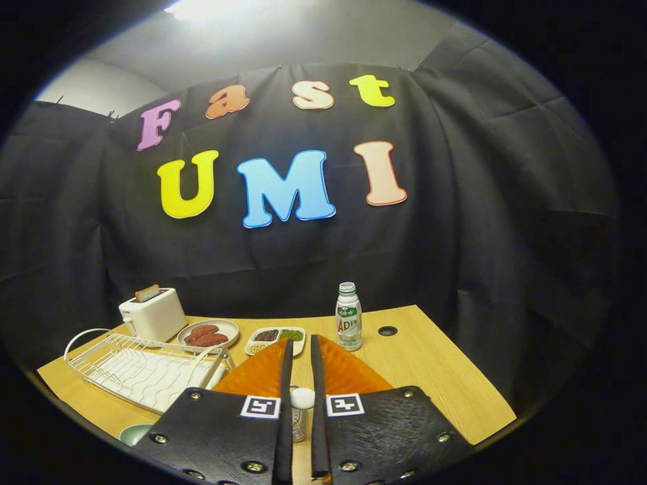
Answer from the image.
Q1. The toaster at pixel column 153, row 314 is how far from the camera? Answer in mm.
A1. 466 millimetres

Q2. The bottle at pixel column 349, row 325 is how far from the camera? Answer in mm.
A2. 468 millimetres

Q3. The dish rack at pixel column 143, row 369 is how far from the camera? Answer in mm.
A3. 315 millimetres

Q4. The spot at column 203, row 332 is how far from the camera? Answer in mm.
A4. 557 millimetres

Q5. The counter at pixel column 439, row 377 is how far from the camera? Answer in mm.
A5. 313 millimetres

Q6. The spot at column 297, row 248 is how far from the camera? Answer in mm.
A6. 799 millimetres

